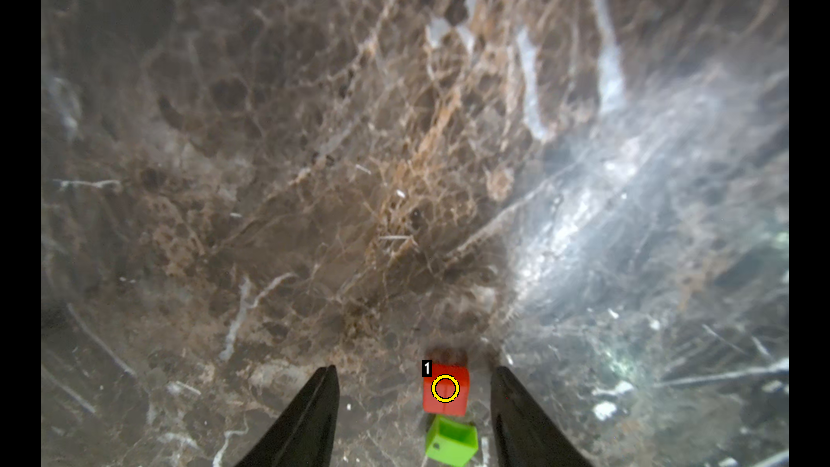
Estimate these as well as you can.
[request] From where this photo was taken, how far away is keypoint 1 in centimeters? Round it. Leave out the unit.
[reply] 9
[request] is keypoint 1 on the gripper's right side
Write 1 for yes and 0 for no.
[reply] 1
